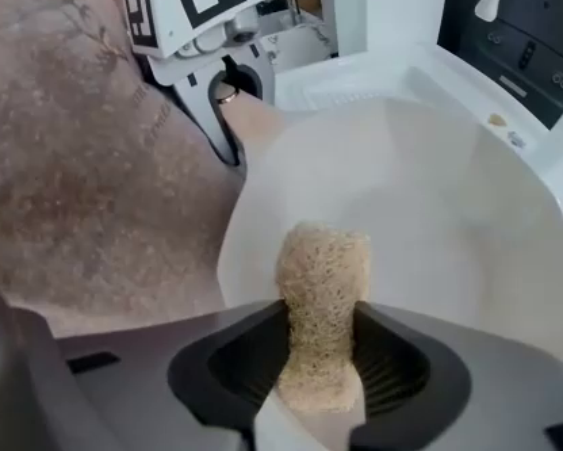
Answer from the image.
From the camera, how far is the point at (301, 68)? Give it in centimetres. 39.4
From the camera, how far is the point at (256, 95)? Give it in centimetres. 17.4
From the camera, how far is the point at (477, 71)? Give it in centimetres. 23.9
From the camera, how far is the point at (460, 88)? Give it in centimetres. 26.4
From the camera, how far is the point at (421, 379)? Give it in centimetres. 4.6
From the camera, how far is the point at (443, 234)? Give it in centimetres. 19.5
